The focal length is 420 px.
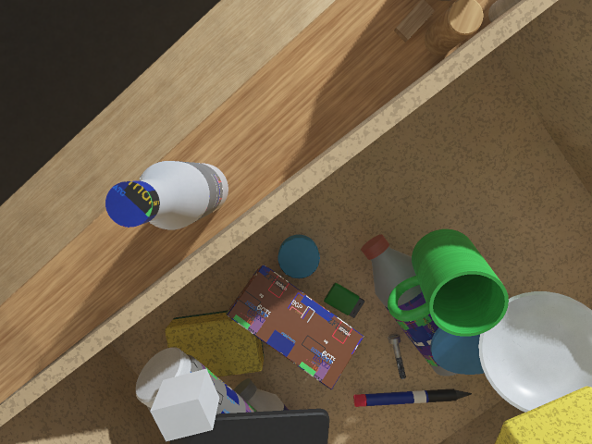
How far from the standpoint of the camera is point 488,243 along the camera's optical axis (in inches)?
20.08

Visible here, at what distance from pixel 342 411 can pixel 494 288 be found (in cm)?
26.8

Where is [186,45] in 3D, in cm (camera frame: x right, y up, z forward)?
(-29.7, 47.7, 113.6)

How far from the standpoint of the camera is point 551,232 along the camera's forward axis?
50.9 centimetres

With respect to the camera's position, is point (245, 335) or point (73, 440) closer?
point (73, 440)

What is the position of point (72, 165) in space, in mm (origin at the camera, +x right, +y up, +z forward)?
(-624, 159, 1172)

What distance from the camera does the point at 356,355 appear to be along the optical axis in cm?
52.6

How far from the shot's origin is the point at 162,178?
1.065 ft

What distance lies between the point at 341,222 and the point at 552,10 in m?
0.287

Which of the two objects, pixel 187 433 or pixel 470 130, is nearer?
pixel 187 433

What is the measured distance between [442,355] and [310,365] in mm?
143

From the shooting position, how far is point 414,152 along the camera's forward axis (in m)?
0.495

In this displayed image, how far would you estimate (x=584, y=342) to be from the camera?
15.16 inches

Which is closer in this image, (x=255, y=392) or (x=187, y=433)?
(x=187, y=433)

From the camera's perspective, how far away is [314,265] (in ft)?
1.593

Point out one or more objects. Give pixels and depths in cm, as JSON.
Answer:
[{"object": "box", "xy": [295, 326], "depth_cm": 41.7}, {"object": "block", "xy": [413, 20], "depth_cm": 47.0}, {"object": "bowl", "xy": [538, 350], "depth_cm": 39.7}, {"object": "bolt", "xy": [397, 352], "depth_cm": 51.4}]

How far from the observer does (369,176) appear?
0.498m

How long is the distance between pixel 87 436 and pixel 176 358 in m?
0.116
